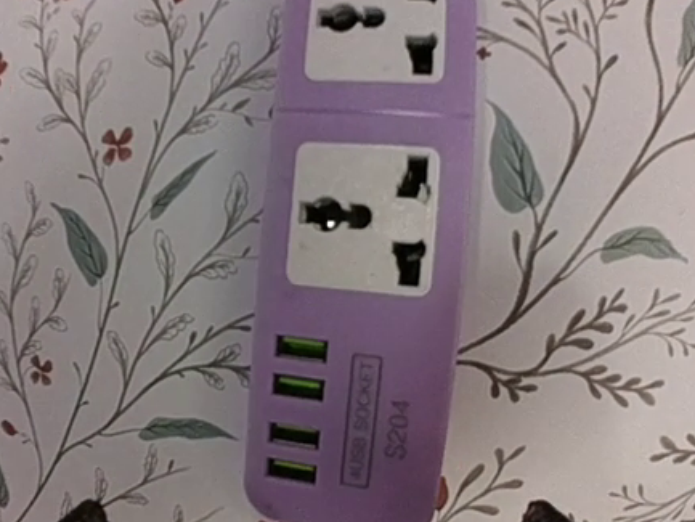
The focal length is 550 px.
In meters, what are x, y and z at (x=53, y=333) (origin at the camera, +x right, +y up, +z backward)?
(-0.105, -0.026, -0.176)

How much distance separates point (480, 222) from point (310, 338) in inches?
2.31

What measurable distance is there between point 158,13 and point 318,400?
0.140 meters

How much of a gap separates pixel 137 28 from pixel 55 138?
0.050 meters

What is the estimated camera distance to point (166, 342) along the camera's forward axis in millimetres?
167

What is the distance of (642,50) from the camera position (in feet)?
0.462

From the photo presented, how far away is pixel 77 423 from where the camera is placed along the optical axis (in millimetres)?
174

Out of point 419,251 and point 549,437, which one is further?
point 549,437

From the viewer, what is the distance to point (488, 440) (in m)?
0.149

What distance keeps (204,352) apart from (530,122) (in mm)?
119

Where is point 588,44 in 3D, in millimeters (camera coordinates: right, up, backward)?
(72, 64, -144)

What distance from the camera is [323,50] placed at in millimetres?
127

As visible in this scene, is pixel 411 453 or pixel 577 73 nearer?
pixel 411 453

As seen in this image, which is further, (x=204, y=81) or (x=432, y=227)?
(x=204, y=81)

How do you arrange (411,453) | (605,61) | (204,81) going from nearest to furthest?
(411,453) < (605,61) < (204,81)

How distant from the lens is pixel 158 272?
0.168m

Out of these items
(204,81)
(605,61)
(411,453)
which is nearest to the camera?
(411,453)

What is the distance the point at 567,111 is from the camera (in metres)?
0.145

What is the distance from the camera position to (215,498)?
0.538ft

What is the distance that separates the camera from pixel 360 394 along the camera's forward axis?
0.409 feet

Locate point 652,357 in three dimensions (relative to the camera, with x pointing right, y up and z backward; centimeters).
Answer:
(8.8, -2.8, -14.0)

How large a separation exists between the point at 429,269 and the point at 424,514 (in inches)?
2.32

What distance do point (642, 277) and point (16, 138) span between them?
22.1 centimetres
